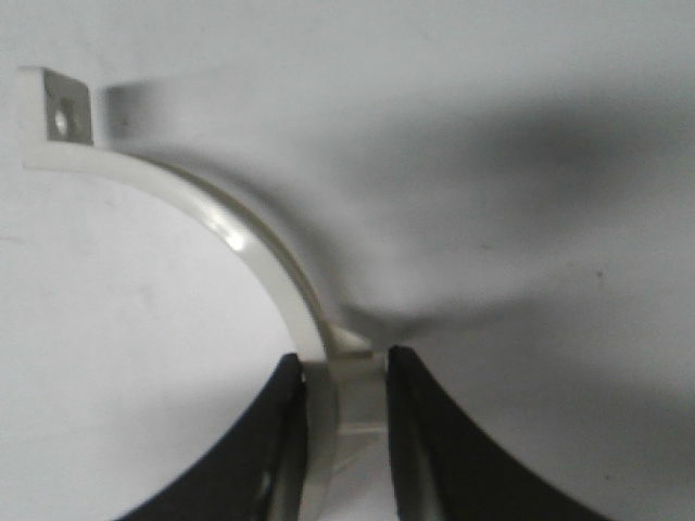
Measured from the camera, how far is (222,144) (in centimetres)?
14.4

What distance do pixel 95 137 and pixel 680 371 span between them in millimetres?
170

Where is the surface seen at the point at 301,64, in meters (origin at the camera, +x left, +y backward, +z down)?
(0.011, -0.143, -0.049)

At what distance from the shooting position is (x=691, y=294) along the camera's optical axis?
144 mm

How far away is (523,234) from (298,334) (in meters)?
0.071

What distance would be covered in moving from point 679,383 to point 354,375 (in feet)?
0.309

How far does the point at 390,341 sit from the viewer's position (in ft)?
0.478

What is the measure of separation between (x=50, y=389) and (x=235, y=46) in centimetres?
10.7

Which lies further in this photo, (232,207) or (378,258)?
(378,258)

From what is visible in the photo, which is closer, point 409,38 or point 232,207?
point 232,207

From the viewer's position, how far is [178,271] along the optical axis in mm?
147

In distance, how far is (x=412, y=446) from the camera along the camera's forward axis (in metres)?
0.082

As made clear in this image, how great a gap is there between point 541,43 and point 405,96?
0.123ft

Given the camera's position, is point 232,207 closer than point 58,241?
Yes

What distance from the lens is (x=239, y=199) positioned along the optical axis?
145 mm

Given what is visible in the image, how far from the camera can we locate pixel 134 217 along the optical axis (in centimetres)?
14.6

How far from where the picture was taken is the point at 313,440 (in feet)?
0.332

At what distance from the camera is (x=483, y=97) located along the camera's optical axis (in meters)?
0.142

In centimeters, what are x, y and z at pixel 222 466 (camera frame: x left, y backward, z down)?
(1.7, -7.3, 3.0)

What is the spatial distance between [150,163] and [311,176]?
0.047m

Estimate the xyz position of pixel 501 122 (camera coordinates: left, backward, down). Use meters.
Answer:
(-0.042, -0.142, -0.033)
